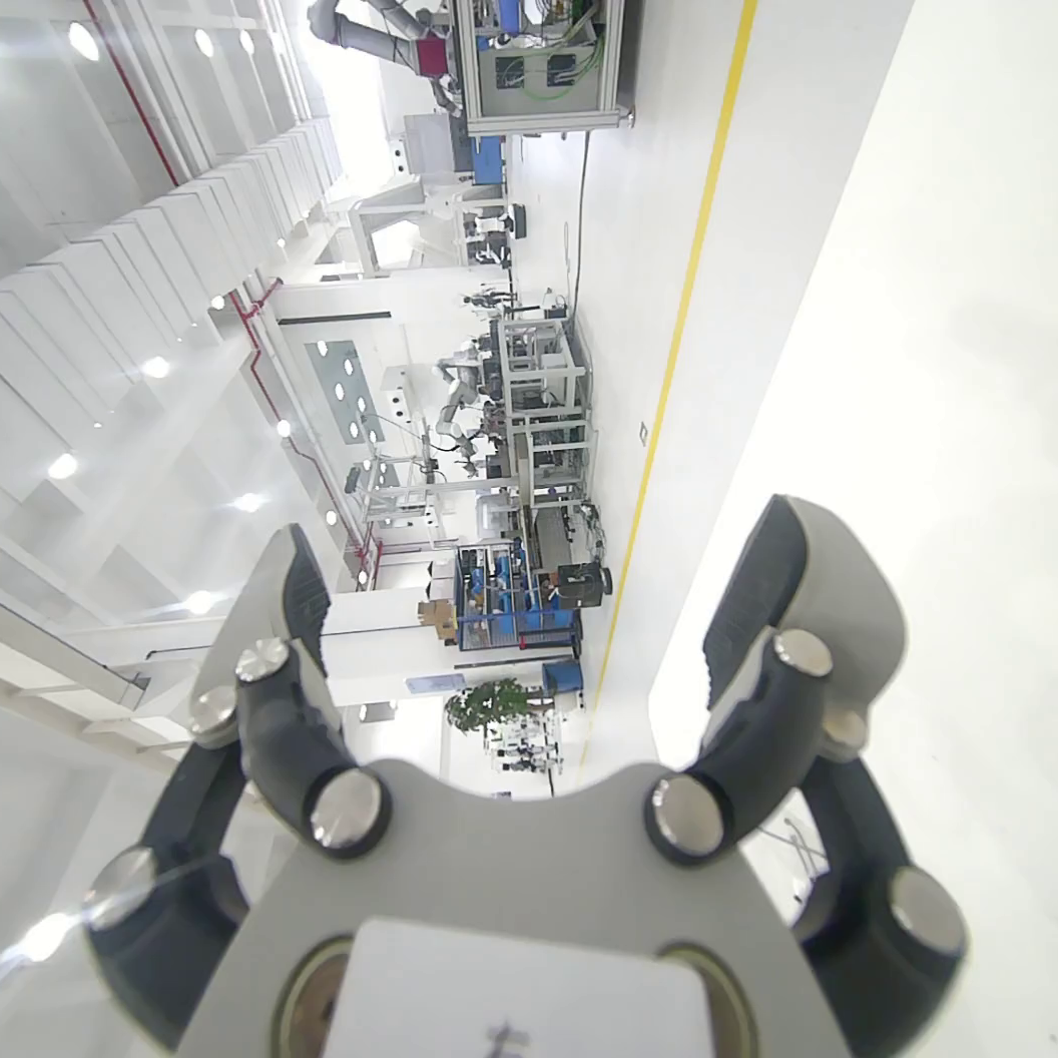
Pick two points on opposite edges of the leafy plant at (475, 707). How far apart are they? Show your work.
Actual size ≈ 111.0 cm
Opposite edges: (447, 717), (526, 691)
Size in pixels = √((526 - 447)² + (717 - 691)²) = 83 px
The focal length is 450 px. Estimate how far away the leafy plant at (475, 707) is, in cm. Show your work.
Distance from the camera = focal length · actual size / size in pixels = 450 · 111.0 / 83 = 601.8 cm
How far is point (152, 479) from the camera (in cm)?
429.6
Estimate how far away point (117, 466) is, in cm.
418.7
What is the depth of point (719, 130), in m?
1.657
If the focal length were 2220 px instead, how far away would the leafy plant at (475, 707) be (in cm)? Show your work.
Distance from the camera = focal length · actual size / size in pixels = 2220 · 111.0 / 83 = 2968.9 cm
